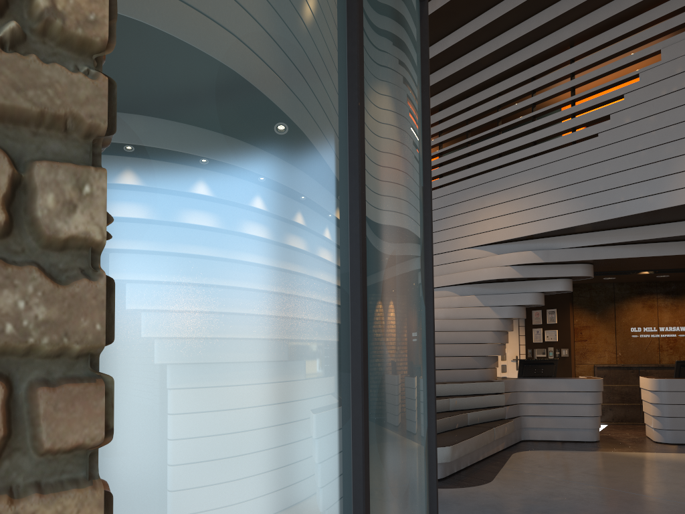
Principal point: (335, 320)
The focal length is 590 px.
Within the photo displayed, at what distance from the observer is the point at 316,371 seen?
3.46ft

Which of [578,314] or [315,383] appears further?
[578,314]

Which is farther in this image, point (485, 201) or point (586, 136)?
point (485, 201)

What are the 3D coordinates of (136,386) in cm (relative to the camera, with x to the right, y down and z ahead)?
(-27, 9, 80)

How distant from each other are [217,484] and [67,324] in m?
0.48

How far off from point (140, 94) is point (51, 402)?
528 millimetres

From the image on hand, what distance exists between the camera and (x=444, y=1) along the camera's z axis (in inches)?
297

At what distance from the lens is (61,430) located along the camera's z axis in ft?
1.54

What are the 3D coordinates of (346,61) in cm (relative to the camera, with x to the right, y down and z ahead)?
(2, -52, 118)

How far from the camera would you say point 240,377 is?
36.2 inches

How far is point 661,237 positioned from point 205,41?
25.1 feet

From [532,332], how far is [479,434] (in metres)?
4.99

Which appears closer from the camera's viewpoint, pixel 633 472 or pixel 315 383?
pixel 315 383

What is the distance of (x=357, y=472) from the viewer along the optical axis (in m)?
1.13

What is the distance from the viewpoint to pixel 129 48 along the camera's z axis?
82 centimetres

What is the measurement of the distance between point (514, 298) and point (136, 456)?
26.9ft

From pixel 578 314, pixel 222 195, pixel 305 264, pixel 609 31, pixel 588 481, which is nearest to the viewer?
pixel 222 195

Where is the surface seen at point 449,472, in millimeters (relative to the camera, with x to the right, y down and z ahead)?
(1212, 1615, 6297)

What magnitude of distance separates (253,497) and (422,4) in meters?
1.54

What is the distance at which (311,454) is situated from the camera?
1.03m

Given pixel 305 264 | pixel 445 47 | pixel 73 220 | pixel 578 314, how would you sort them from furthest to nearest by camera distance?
pixel 578 314 → pixel 445 47 → pixel 305 264 → pixel 73 220

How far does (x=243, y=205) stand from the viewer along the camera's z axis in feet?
3.08

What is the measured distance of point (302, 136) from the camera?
1049mm
